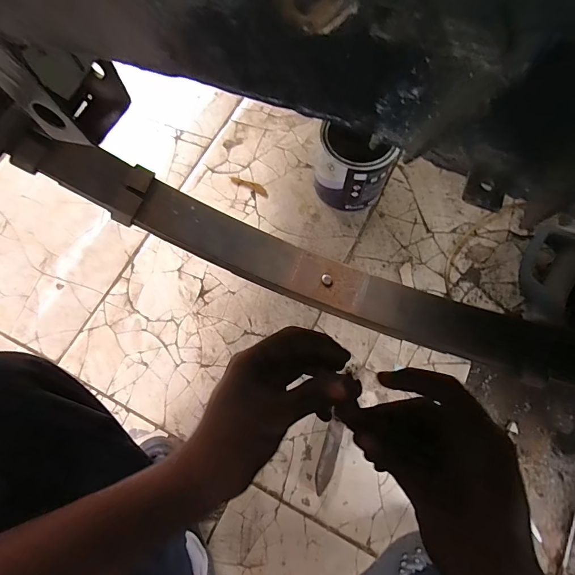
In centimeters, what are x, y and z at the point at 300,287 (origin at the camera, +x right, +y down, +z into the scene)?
(1.7, 0.0, 48.4)

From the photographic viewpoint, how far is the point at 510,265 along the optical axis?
2.425 feet

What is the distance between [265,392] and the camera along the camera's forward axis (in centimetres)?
27.5

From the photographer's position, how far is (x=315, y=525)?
0.601 meters

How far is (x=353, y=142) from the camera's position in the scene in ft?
2.488

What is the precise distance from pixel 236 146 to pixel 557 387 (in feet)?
2.606

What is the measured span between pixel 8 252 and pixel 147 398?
0.418 metres

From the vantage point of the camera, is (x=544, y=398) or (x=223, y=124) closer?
(x=544, y=398)

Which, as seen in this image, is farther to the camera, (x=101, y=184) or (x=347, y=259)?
(x=347, y=259)

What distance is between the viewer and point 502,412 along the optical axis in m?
0.671

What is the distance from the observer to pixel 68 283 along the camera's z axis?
73.2 cm

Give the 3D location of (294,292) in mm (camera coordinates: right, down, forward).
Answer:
(9, 6, 484)

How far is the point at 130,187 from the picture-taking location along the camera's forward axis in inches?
17.83

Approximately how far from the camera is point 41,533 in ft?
0.820

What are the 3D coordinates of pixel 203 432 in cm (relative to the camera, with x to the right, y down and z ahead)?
(-6.1, 10.5, 26.7)

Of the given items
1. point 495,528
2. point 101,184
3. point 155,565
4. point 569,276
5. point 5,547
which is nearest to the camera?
point 495,528

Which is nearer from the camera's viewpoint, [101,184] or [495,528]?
[495,528]

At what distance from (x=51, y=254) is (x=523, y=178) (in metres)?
0.820

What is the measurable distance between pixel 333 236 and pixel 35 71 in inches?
22.97

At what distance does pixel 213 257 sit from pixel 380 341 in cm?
38.8

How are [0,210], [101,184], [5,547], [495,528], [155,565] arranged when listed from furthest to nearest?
[0,210] > [101,184] > [155,565] > [5,547] > [495,528]

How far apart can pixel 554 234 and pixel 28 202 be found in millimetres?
1049

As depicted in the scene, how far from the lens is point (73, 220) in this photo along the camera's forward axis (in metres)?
0.770
